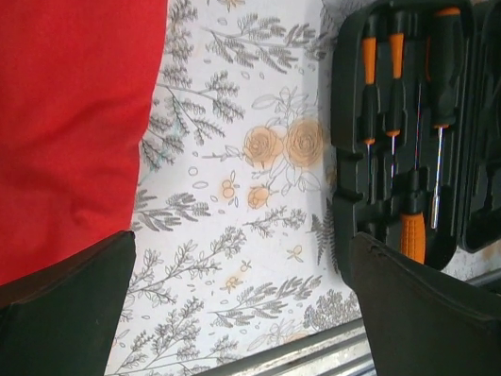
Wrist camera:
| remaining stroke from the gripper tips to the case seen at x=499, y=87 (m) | 0.245 |
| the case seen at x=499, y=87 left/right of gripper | right |
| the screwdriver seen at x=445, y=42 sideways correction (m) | right by 0.165 |
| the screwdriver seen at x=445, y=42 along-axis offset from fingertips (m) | 0.203 |
